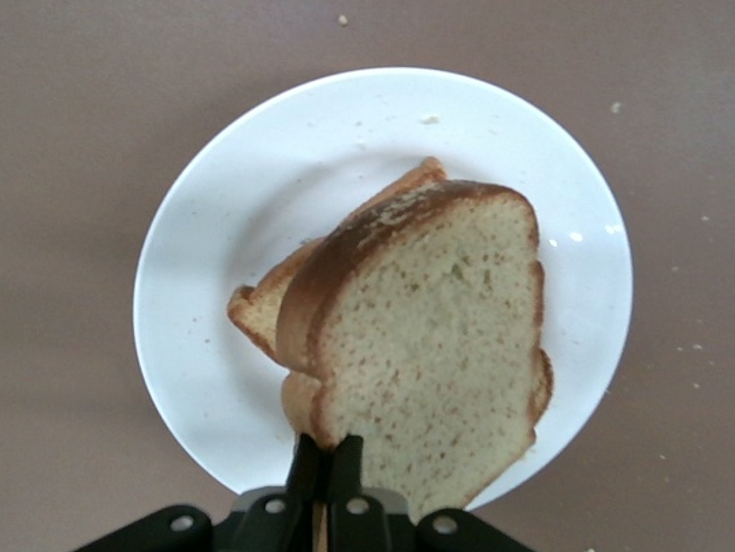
- farther from lens, the point at [26, 489] or the plate near [229, 259]: The point at [26, 489].
- farther from lens, the point at [81, 456] or the point at [245, 14]: The point at [81, 456].
- farther from lens, the point at [75, 351] or the point at [356, 517]: The point at [75, 351].
- camera-to-point at [74, 417] distance: 274 millimetres.
- depth to the point at [653, 13]: 239 millimetres.
